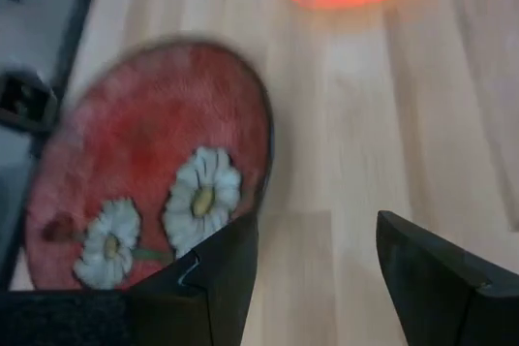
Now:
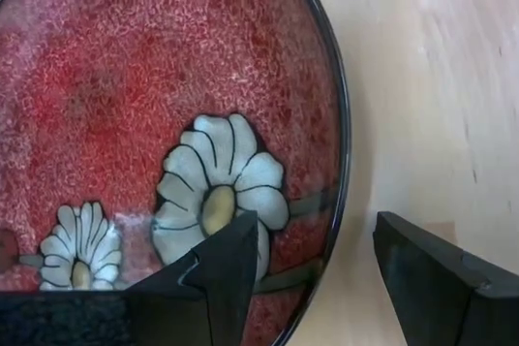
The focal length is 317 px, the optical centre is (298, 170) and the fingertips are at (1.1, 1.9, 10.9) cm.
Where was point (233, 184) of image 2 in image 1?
[213, 186]
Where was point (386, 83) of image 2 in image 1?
[305, 126]
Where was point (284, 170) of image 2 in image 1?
[241, 178]
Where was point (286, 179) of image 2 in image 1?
[242, 183]
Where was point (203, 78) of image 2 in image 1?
[205, 127]
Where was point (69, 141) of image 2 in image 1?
[119, 160]
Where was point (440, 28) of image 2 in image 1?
[341, 90]
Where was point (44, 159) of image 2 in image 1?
[100, 171]
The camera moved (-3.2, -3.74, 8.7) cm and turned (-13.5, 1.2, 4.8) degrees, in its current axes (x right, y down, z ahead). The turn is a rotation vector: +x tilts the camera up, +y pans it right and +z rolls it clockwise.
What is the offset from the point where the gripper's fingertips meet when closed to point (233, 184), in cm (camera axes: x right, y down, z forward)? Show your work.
In image 1: (213, 186)
Lens distortion: small
Without the rotation = (213, 186) rotated by (13.5, -1.2, -4.8) degrees = (203, 118)
Disparity in y = 118 - 184 = -66 px
Pixels from centre = 118 - 170 = -52 px
Depth = (focal length · move down - pixels from centre · move ahead) / disparity = (317 · (-3.74) - (-52) · 8.7) / (-66) = (-1185.58 - (-452.4)) / (-66) = -733.18 / (-66) = 11.1 cm
Right of the camera = (x - centre x) · depth / focal length = (233 - 298) · 11.1 / 317 = -2.3 cm
Down from the camera = (y - centre y) · depth / focal length = (184 - 170) · 11.1 / 317 = 0.5 cm
Offset = (right, down, depth) - fingertips = (-2.3, 0.5, 11.1) - (1.1, 1.9, 10.9) = (-3.4, -1.4, 0.2) cm
Would closing now pinch that exact spot? maybe
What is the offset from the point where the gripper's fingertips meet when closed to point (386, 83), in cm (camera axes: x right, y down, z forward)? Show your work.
In image 1: (305, 126)
Lens distortion: small
Without the rotation = (305, 126) rotated by (13.5, -1.2, -4.8) degrees = (291, 46)
Disparity in x = 291 - 386 = -95 px
Pixels from centre = 291 - 298 = -7 px
Depth = (focal length · move right - pixels from centre · move ahead) / disparity = (317 · (-3.2) - (-7) · 8.7) / (-95) = (-1014.4 - (-60.9)) / (-95) = -953.5 / (-95) = 10.0 cm
Right of the camera = (x - centre x) · depth / focal length = (386 - 298) · 10.0 / 317 = 2.8 cm
Down from the camera = (y - centre y) · depth / focal length = (83 - 170) · 10.0 / 317 = -2.7 cm
Offset = (right, down, depth) - fingertips = (2.8, -2.7, 10.0) - (1.1, 1.9, 10.9) = (1.7, -4.6, -0.9) cm
Would closing now pinch that exact spot? no
